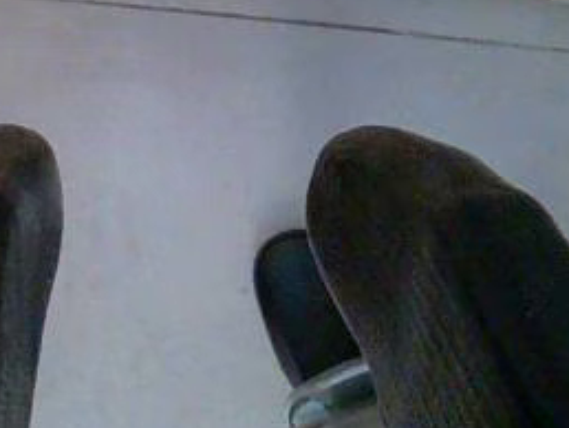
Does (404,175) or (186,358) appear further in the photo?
(186,358)

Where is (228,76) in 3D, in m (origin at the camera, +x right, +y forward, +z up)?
(-0.042, 0.669, 0.104)

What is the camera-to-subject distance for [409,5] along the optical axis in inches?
26.08

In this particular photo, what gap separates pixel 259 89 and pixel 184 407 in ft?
0.818

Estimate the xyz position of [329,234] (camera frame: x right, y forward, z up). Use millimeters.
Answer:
(5, 103, -2)

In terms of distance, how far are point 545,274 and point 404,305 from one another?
15mm

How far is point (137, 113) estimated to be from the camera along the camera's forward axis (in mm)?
672

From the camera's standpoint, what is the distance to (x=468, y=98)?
0.674m

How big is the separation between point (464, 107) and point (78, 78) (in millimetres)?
287

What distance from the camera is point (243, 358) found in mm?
697

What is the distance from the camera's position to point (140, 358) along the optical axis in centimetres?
69.8

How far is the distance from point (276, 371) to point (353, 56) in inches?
9.58

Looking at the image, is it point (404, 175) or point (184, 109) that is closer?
point (404, 175)

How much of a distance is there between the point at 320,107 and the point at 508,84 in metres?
0.135

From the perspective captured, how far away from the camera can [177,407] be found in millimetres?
702

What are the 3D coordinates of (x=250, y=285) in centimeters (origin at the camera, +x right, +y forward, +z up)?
(-2.7, 69.1, -5.3)

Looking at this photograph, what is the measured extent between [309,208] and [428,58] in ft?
1.891

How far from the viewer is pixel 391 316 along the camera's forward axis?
0.282ft

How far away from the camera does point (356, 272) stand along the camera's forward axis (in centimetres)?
9.5

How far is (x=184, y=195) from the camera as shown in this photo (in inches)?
26.80
